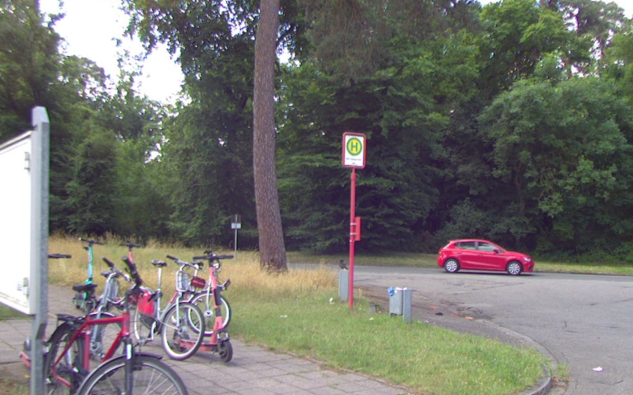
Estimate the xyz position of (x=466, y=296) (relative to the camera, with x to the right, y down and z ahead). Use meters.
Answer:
(4.44, 2.82, 17.34)

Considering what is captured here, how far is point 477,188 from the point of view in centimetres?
3884

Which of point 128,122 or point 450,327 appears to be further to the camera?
point 128,122

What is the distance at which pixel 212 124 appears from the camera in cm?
3813

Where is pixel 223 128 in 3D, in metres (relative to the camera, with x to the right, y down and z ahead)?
(-5.66, -4.01, 36.69)

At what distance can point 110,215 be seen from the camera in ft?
150

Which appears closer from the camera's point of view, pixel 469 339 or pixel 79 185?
pixel 469 339

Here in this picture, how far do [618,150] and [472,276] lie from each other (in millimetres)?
21375

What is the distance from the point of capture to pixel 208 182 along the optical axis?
36292mm

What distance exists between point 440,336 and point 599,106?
99.1ft

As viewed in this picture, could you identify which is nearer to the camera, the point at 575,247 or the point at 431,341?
the point at 431,341

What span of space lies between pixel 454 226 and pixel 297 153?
12.0 metres

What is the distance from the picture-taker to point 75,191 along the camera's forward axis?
134ft

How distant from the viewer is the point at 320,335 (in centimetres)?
811

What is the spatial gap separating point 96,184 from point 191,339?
3736 cm

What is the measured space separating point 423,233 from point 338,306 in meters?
31.4

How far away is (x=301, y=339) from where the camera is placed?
306 inches

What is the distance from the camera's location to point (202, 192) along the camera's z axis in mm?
39716

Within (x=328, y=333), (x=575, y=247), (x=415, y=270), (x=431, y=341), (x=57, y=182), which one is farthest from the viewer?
(x=575, y=247)

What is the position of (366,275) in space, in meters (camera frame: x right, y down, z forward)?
(1.99, 3.02, 23.35)

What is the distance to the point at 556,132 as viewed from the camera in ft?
120

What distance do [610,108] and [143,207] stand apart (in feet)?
107

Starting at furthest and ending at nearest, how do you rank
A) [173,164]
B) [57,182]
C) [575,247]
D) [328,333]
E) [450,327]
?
[575,247], [57,182], [173,164], [450,327], [328,333]
